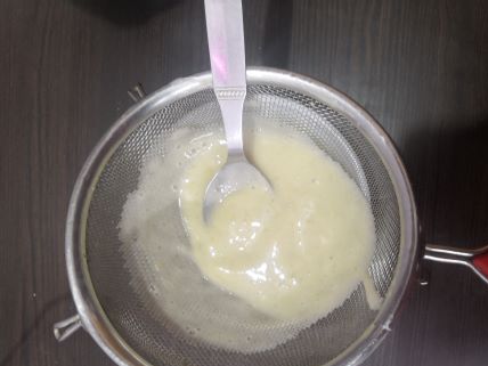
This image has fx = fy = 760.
Q1. What is the Euclidean distance between the mesh screen at pixel (138, 294) and the metal strainer at pixel (159, 328)?
A1. approx. 0.020 m

